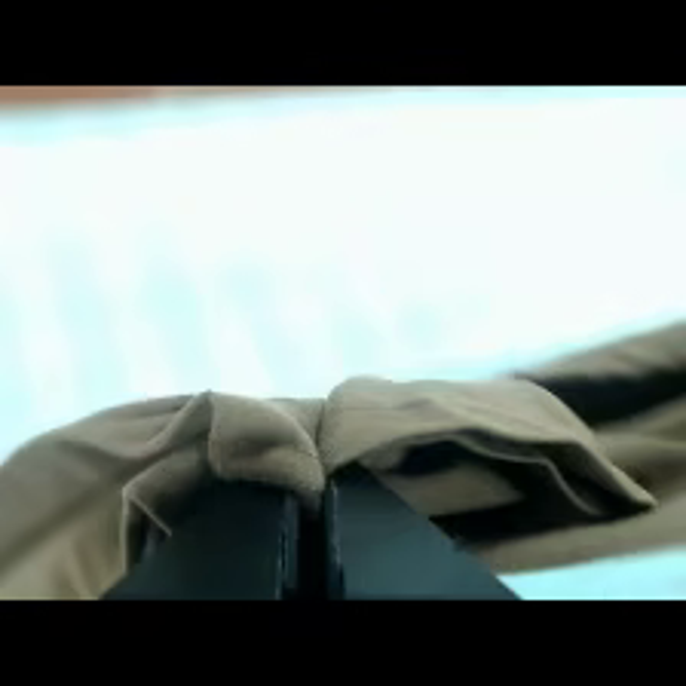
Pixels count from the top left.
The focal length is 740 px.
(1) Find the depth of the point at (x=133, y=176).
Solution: 72.4 cm
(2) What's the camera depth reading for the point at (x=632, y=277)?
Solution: 84.2 cm
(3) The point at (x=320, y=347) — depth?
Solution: 68.8 cm
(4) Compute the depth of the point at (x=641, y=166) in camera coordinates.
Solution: 93.7 cm
